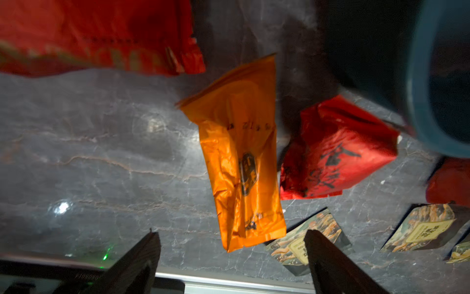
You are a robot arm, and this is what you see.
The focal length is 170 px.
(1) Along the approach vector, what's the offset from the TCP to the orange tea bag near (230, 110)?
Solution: 2.3 cm in the pointing direction.
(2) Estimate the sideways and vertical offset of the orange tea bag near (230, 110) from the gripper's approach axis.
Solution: The gripper should go 0.1 cm left and 6.4 cm up.
